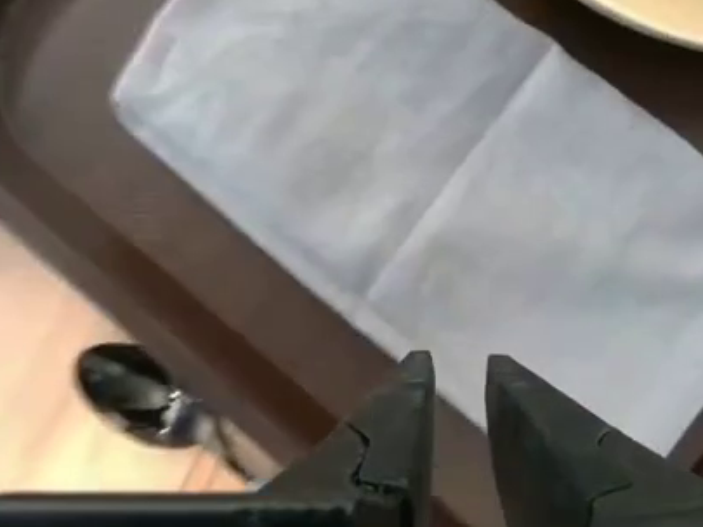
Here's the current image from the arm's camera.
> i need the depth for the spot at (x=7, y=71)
23.9 centimetres.
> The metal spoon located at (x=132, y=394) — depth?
21.2 centimetres.
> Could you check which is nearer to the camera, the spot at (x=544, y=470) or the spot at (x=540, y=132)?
The spot at (x=544, y=470).
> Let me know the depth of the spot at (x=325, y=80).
21.7 centimetres.
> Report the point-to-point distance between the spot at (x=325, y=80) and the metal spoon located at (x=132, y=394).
13.6 centimetres.
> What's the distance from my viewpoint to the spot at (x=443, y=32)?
21.0 centimetres.
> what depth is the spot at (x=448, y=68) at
20.9 centimetres.
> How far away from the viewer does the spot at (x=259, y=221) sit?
21.9 centimetres.
